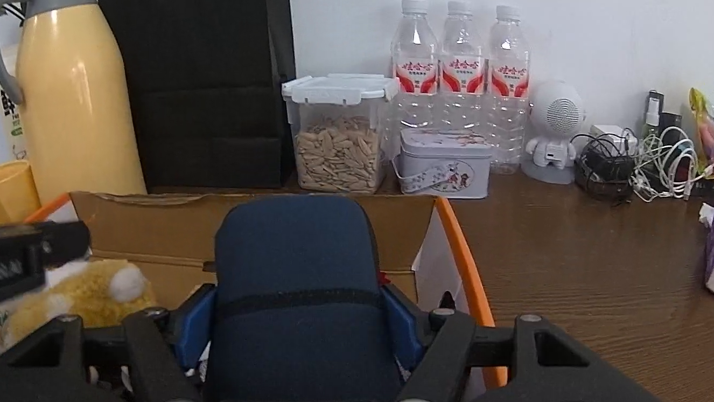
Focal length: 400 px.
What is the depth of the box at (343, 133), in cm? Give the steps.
Physical span: about 11.2 cm
Edge pixels: (293, 133), (390, 133)
Span in the image = 390 - 293 = 97 px
Depth = focal length * physical span / span in the image = 400 * 11.2 / 97 = 46.2 cm
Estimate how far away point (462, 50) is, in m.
0.462
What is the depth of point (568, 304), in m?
0.255
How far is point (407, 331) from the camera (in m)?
0.100
